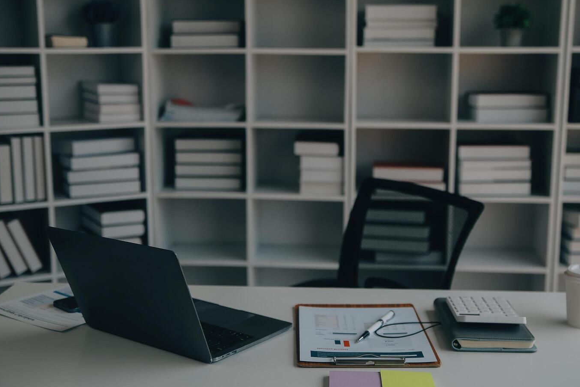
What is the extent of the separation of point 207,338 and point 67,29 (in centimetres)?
222

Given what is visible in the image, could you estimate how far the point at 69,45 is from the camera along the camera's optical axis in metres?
2.78

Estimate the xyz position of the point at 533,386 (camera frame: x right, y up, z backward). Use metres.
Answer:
(0.45, -0.36, -1.17)

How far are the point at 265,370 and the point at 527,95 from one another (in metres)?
2.13

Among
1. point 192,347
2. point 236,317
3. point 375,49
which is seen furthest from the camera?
point 375,49

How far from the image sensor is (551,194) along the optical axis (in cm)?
287

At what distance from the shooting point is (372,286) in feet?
6.85

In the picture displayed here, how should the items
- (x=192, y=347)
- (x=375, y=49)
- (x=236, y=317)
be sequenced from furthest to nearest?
(x=375, y=49), (x=236, y=317), (x=192, y=347)

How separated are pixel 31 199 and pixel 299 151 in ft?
4.00

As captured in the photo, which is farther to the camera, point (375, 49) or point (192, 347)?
point (375, 49)

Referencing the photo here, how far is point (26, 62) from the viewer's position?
9.74 feet

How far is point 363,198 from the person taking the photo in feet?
6.86

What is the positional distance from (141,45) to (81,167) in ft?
2.04

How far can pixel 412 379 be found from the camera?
3.87ft

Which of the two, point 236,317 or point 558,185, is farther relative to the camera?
point 558,185

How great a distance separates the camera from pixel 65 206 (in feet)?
10.4

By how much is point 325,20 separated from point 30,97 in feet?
4.68

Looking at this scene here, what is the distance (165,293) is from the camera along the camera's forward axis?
121cm

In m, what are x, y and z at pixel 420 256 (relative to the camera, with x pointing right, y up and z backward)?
(0.45, -0.22, -2.19)

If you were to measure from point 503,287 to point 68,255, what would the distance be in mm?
2548

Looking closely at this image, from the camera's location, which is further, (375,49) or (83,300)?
(375,49)

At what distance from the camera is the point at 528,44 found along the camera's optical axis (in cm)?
307

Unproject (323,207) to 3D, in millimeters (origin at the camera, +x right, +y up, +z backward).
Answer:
(176, -71, -3322)
